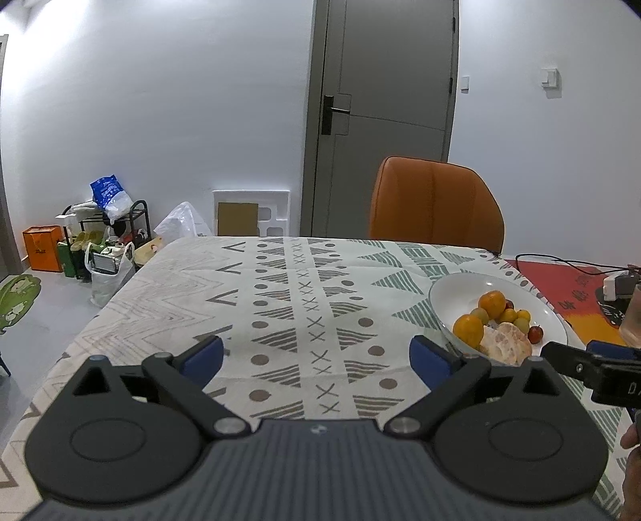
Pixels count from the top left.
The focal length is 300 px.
1. Please report the distance between the lens and point column 251, row 64. Measure in centimeters.
136.0 centimeters
2. Need to know the nearer one: point column 100, row 122 or point column 349, row 285.
Point column 349, row 285
3. How much extra depth does point column 452, row 206 have over point column 433, row 270 (centimeters)?
36.3 centimeters
